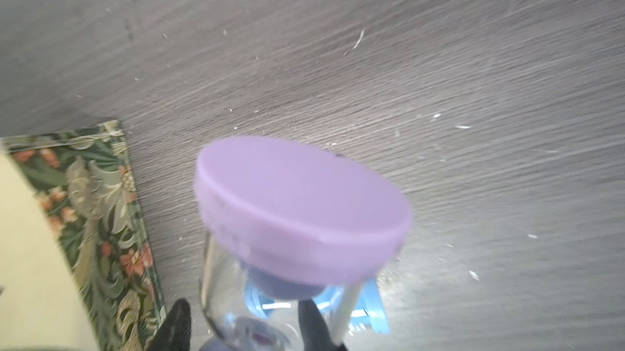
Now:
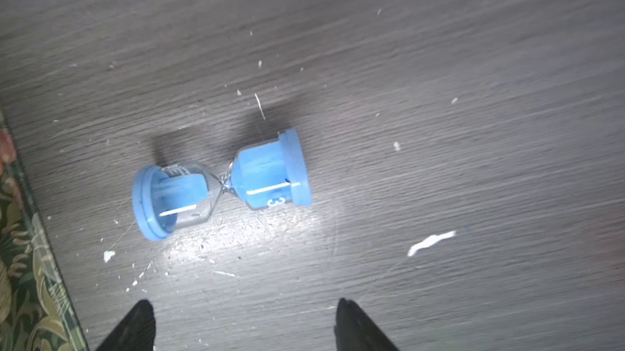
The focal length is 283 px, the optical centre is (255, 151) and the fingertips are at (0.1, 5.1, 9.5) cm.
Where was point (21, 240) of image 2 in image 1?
[151, 325]
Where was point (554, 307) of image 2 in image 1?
out of view
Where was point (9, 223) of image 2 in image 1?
[144, 312]
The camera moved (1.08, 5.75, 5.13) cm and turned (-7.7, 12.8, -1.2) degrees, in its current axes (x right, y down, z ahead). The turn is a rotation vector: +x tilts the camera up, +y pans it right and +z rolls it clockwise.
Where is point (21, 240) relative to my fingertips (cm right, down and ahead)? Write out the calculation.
Match in image 1: (151, 325)
Lens distortion: small
Corrected for the turn = (151, 325) rotated by (7.7, -12.8, 1.2) degrees = (79, 289)
Disparity in x = 79 - 21 = 58 px
Pixels from centre = 79 - 255 = -176 px
Depth = (focal length · move right - pixels from centre · move ahead) / disparity = (283 · 1.08 - (-176) · 5.13) / 58 = (305.64 - (-902.88)) / 58 = 1208.52 / 58 = 20.8 cm
Right of the camera ≈ -17.2 cm
Down from the camera ≈ 6.2 cm
From the fingertips = (right, down, depth) - fingertips = (-17.2, 6.2, 20.8) - (0.1, 5.1, 9.5) = (-17.3, 1.1, 11.3) cm
Would the fingertips close on that exact spot? no
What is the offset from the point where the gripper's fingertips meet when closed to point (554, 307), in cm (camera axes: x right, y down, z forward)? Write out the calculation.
Match in image 1: out of view, so can't triangulate
Depth by eye ≈ 20.7 cm
Right of the camera ≈ 22.0 cm
Down from the camera ≈ 10.7 cm
From the fingertips = (right, down, depth) - fingertips = (22.0, 10.7, 20.7) - (0.1, 5.1, 9.5) = (21.9, 5.6, 11.2) cm
Would the fingertips close on that exact spot? no
